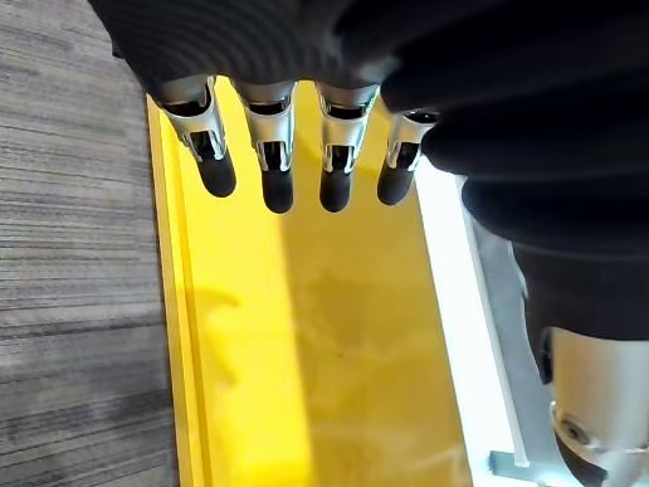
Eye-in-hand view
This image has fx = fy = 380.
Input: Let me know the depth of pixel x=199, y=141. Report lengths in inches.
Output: Around 5.3 inches.
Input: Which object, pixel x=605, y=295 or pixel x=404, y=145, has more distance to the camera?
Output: Pixel x=404, y=145 is more distant.
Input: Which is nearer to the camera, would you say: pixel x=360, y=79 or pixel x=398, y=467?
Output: I'd say pixel x=360, y=79.
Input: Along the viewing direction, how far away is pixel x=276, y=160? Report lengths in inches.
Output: Around 6.2 inches.
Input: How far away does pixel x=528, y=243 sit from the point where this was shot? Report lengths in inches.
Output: 3.0 inches.
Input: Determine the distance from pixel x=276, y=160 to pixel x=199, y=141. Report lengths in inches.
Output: 1.3 inches
